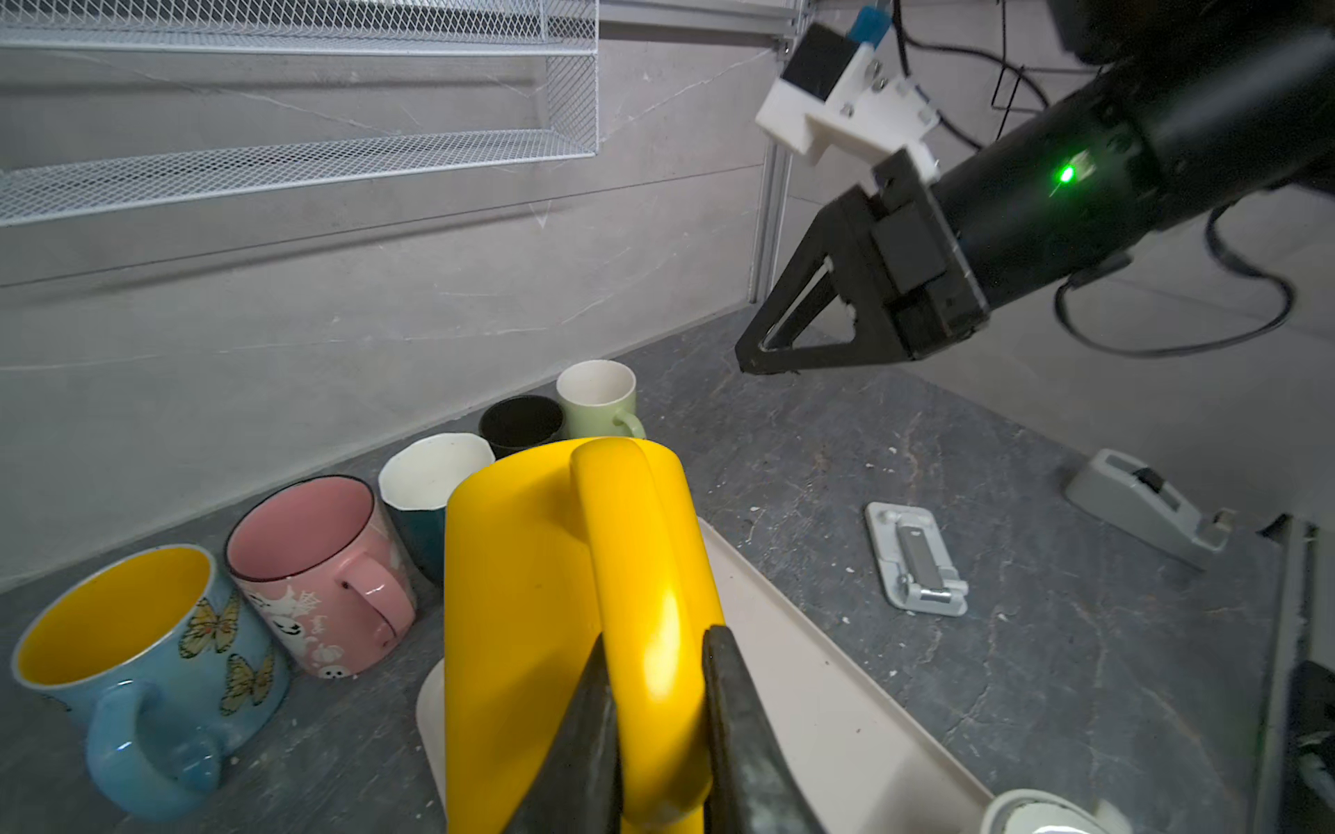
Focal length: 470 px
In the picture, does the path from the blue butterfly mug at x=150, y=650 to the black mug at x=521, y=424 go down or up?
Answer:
up
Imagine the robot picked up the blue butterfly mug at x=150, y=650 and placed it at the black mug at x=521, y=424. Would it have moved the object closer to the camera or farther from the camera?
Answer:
farther
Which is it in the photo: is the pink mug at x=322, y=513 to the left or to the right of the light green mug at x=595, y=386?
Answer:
left
